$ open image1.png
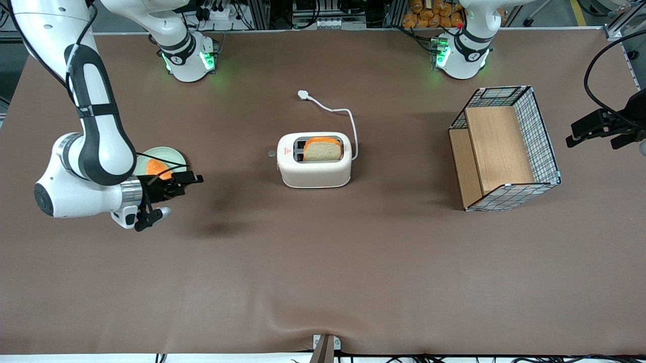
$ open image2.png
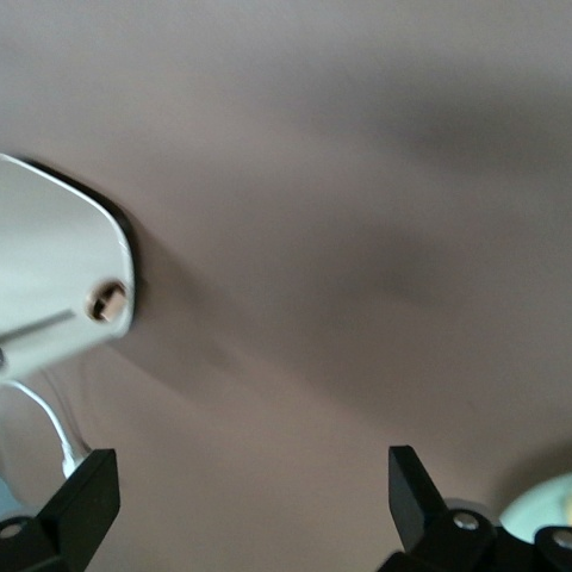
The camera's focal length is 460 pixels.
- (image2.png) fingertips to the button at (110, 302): 14.0 cm left; 1.1 cm up; 23.3 cm forward
